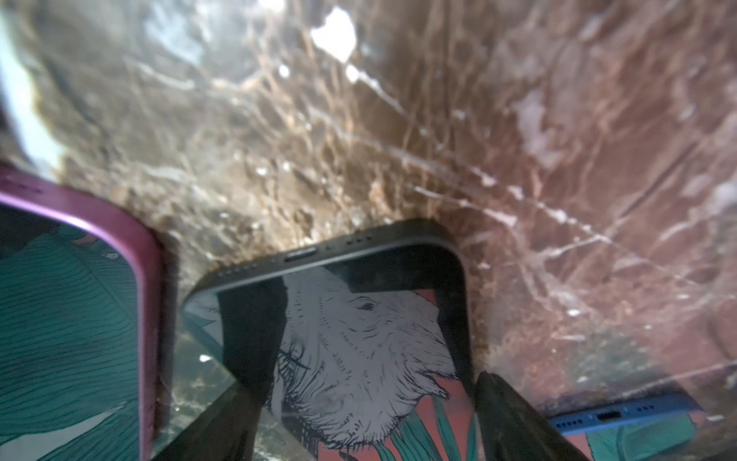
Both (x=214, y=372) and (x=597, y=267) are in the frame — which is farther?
(x=214, y=372)

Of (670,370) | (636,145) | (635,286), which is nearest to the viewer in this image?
(636,145)

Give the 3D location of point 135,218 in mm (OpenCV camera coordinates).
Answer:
(-49, -4, 55)

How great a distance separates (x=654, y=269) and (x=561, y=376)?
5.3 centimetres

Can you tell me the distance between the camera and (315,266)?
0.190ft

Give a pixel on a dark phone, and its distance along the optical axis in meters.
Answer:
[358,319], 0.067 meters

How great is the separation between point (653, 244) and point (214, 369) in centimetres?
13.3

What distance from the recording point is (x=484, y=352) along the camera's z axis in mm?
89

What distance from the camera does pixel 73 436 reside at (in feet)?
0.327

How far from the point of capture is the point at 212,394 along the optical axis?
0.326 feet

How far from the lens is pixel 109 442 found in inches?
4.13

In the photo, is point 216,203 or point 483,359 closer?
point 216,203

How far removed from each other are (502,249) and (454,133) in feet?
0.102

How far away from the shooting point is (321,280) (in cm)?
6.0

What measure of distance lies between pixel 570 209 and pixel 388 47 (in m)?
0.050

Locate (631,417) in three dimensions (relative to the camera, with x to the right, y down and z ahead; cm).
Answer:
(11.3, 7.1, 10.9)

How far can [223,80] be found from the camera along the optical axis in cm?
4.1

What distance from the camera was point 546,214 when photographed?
58mm
